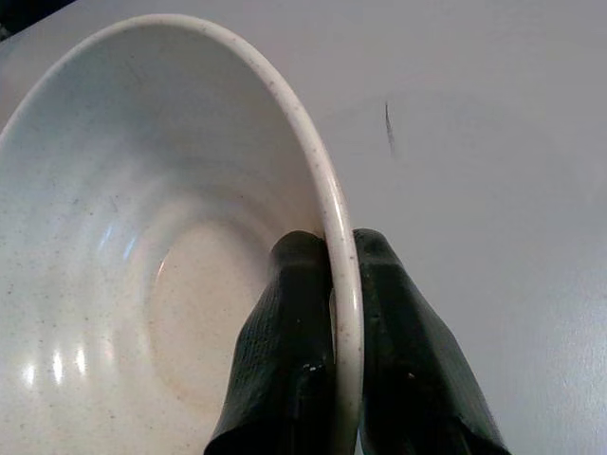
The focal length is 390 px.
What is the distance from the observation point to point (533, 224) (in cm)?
13.8

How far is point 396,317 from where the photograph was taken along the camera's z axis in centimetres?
6.2

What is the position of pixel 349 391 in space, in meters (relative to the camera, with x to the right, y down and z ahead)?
(0.008, 0.027, 0.062)

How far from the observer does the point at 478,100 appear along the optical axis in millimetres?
171

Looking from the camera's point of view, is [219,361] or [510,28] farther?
[510,28]

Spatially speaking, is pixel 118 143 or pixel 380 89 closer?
pixel 118 143

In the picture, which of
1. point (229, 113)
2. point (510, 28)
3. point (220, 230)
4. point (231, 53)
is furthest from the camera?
point (510, 28)

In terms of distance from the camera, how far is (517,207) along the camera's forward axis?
5.64 inches

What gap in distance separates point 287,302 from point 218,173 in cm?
8.3

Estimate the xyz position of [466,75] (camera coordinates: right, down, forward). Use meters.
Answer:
(0.076, -0.069, 0.179)

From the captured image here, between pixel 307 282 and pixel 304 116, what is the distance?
0.104 ft

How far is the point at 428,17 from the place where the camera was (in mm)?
206

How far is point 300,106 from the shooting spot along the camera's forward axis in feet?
0.25

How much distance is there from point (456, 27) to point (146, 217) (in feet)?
0.58

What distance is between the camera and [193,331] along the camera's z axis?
0.14m

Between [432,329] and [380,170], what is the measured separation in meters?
0.12

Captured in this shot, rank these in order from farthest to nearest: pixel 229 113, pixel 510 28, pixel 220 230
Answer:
pixel 510 28, pixel 220 230, pixel 229 113

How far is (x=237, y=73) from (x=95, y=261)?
0.361ft

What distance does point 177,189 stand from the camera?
14.9 cm

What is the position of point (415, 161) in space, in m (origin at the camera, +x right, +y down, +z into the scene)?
(0.050, -0.027, 0.169)

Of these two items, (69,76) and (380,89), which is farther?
(380,89)

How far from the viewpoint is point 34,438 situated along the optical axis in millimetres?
142

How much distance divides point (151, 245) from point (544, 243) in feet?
0.49
